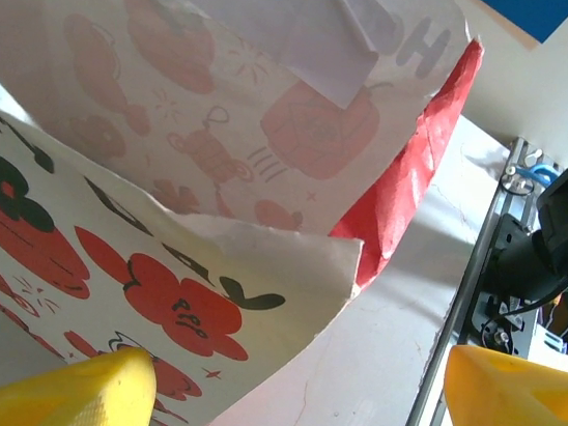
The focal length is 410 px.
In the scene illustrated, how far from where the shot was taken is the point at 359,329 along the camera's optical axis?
0.360 meters

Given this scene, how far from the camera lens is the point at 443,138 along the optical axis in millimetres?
111

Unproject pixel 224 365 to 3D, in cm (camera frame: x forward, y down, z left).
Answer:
(12.4, 4.6, 1.8)

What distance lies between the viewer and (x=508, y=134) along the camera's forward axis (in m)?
0.670

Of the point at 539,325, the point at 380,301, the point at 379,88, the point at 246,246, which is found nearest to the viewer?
the point at 246,246

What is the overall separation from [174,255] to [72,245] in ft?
0.149

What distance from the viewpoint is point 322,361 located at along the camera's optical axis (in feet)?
1.090

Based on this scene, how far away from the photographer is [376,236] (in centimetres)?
8.1

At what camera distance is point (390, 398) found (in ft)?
1.096

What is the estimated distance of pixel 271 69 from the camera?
0.579 ft

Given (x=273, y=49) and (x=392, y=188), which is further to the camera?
(x=273, y=49)

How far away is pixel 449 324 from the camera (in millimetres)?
398

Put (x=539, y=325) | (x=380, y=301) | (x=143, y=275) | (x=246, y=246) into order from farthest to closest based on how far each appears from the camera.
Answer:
(x=539, y=325), (x=380, y=301), (x=143, y=275), (x=246, y=246)

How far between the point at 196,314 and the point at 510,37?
26.24 inches

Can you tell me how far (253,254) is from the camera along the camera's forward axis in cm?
6.9

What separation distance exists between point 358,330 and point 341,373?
4.3 centimetres

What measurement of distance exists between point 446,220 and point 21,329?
0.430m

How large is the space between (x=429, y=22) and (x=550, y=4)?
0.552 m

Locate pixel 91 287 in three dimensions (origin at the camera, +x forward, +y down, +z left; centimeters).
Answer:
(12.9, 2.4, 6.1)

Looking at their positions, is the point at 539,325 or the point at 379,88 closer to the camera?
the point at 379,88

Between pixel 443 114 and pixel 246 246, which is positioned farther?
pixel 443 114

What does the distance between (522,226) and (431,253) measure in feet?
0.554

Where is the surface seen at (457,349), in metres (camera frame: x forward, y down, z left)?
(0.087, 0.030, -0.038)
